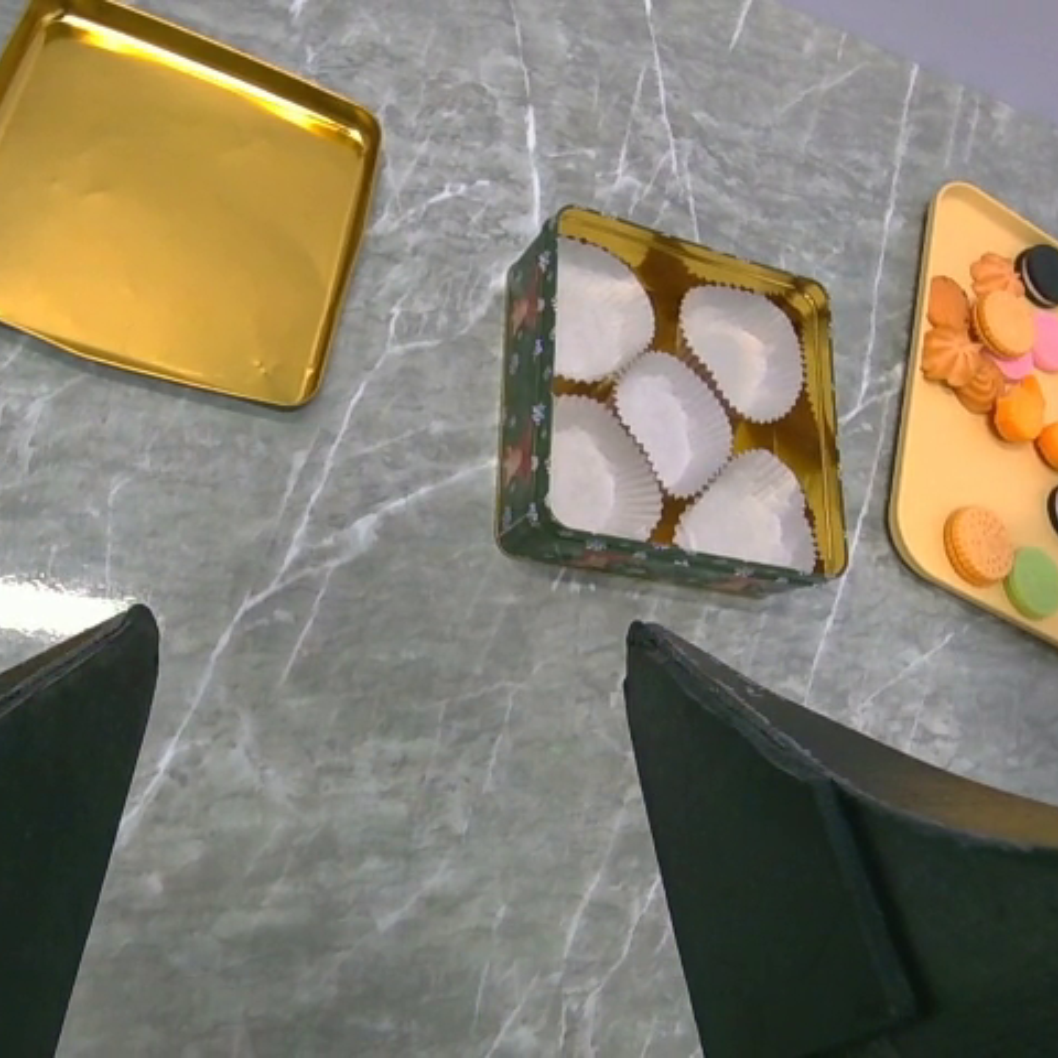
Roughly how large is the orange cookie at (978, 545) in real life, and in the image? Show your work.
True span ~ 4.8 cm
Opposite edges: (978, 508), (978, 585)
Apparent span = 585 - 508 = 77 px
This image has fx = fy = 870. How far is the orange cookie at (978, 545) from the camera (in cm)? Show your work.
Distance = focal length * true span / apparent span = 870 * 4.8 / 77 = 54.2 cm
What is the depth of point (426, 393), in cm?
43.2
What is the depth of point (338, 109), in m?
0.445
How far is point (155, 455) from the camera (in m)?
0.379
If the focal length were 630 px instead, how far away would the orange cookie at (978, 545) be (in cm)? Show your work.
Distance = focal length * true span / apparent span = 630 * 4.8 / 77 = 39.3 cm
